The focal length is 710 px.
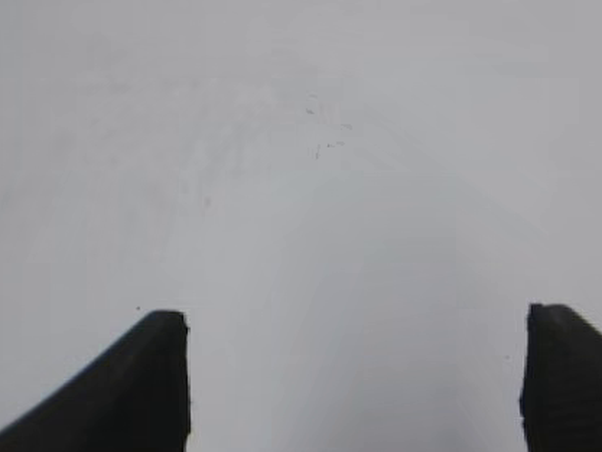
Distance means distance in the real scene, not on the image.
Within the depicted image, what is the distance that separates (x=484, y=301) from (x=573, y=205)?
0.093m

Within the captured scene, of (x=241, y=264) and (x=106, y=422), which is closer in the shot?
(x=106, y=422)

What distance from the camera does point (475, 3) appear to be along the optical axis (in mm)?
542

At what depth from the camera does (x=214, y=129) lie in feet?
1.556

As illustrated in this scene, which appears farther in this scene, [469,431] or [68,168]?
[68,168]

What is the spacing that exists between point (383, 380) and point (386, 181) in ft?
0.436

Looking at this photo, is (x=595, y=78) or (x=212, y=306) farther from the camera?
(x=595, y=78)

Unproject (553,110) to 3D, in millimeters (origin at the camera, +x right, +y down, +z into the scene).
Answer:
(174, -80, 474)

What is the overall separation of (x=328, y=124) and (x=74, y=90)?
0.573ft

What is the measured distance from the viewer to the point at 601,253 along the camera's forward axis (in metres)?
0.406

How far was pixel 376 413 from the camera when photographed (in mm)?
359

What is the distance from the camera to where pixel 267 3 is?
0.548 metres

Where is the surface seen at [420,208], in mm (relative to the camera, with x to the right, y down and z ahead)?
(74, -11, 430)

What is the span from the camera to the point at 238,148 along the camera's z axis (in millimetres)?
464

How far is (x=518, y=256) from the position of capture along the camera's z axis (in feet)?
1.338

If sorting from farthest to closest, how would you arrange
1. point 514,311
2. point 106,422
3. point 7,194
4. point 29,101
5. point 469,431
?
point 29,101 > point 7,194 > point 514,311 > point 469,431 > point 106,422

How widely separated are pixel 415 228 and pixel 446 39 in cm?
17.5

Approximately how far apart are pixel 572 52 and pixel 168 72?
0.293 meters

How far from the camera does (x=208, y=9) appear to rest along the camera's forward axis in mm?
544

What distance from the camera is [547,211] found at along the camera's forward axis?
0.426 meters

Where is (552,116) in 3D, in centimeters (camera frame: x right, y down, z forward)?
(17.1, -7.5, 47.0)

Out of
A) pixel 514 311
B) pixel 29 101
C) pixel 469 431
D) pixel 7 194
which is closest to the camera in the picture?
pixel 469 431

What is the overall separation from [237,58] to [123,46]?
8.2 centimetres
